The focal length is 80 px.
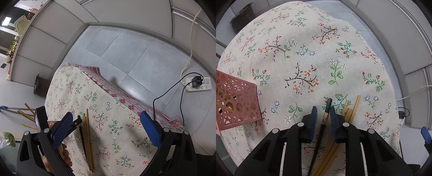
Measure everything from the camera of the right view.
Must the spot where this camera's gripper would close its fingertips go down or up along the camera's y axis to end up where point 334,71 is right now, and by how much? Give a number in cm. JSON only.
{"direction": "up", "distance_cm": 6.3}

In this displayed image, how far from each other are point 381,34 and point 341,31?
0.573 m

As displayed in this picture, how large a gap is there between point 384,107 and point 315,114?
136 millimetres

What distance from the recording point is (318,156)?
4.33 inches

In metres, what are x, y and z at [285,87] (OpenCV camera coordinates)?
(-0.063, -0.002, 0.126)

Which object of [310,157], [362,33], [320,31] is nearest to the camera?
[310,157]

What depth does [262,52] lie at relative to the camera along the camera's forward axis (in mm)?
124

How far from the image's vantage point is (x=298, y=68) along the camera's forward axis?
5.21 inches

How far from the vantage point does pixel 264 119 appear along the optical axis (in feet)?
0.379

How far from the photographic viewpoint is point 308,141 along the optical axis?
2.40 inches

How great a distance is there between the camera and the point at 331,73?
5.33 inches

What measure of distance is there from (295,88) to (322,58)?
2.67 inches

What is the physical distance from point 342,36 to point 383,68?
4.39 inches

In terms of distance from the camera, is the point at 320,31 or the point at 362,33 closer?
the point at 320,31

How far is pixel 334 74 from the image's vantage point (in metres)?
0.135

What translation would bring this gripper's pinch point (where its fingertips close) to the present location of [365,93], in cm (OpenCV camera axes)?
(7.4, -2.5, 0.3)

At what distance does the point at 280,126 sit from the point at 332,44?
17.5 centimetres

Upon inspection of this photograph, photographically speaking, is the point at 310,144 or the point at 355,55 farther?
the point at 355,55

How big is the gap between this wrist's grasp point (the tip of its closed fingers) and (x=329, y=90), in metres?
0.033

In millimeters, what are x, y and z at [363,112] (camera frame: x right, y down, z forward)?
(68, 42, 129)

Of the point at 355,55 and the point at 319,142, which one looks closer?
the point at 319,142

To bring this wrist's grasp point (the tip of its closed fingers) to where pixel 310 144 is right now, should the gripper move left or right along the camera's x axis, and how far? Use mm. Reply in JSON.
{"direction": "left", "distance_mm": 22}

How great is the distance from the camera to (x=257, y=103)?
0.112 m

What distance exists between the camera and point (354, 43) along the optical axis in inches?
5.94

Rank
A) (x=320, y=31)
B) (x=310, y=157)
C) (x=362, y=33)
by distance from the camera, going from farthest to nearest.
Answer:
(x=362, y=33) → (x=320, y=31) → (x=310, y=157)

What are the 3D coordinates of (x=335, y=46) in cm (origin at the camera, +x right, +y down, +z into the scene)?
(2.1, -8.1, 14.4)

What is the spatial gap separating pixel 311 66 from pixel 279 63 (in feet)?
0.199
